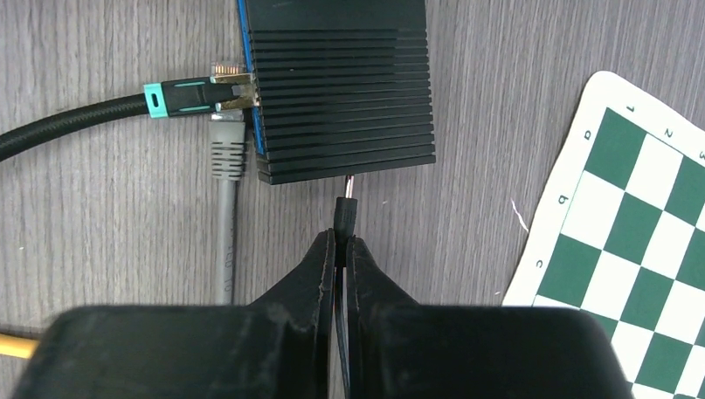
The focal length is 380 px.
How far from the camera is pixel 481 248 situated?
19.6cm

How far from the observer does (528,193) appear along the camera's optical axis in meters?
0.201

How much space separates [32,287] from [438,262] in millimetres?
167

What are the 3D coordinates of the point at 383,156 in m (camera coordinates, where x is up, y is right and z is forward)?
(0.016, 0.011, 0.140)

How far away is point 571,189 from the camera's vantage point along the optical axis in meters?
0.209

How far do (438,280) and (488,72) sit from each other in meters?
0.105

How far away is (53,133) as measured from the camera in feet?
0.403

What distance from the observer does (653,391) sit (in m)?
0.259

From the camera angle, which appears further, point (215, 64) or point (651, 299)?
point (651, 299)

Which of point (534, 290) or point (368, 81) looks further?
point (534, 290)

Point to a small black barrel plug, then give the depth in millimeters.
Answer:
(347, 215), 136 millimeters

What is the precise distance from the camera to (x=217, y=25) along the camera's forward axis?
0.141 meters

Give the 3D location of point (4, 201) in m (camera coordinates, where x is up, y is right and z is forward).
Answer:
(-0.001, -0.119, 0.127)

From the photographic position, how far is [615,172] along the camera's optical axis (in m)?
0.217

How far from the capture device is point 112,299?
14.2cm

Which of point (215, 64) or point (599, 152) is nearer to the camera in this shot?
point (215, 64)

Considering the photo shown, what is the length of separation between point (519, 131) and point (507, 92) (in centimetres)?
2.1

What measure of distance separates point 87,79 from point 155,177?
0.040 m
